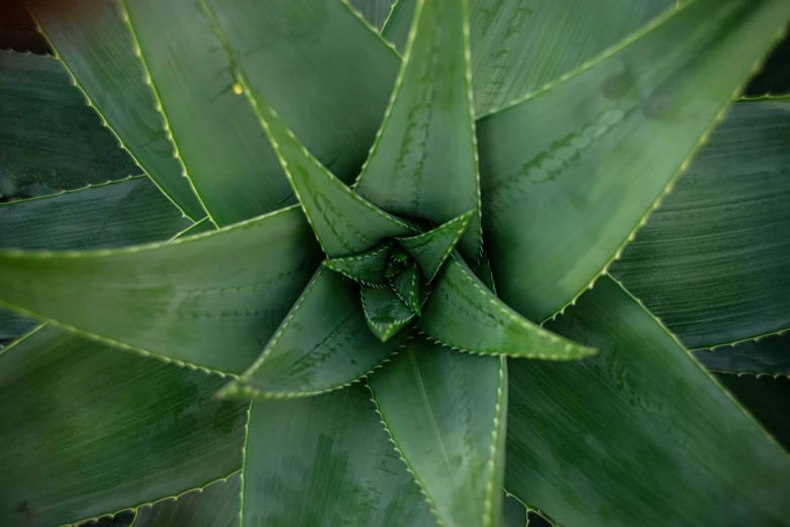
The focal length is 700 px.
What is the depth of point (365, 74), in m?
0.338
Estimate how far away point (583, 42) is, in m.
0.375
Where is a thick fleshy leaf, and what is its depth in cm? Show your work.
Position in the image: (325, 466)
Opposite edges: (247, 442), (424, 501)
Size in the image = sqrt((424 - 247)^2 + (501 - 442)^2) = 187 px
True size ≈ 9.7 cm
Depth = focal length * true size / size in the image = 700 * 9.7 / 187 = 36.3 cm
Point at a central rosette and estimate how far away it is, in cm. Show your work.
Position in the image: (399, 275)
Opposite edges: (363, 307), (473, 211)
Size in the image = sqrt((473 - 363)^2 + (307 - 211)^2) = 146 px
True size ≈ 6.9 cm
Depth = focal length * true size / size in the image = 700 * 6.9 / 146 = 33.1 cm
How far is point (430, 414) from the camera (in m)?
0.324
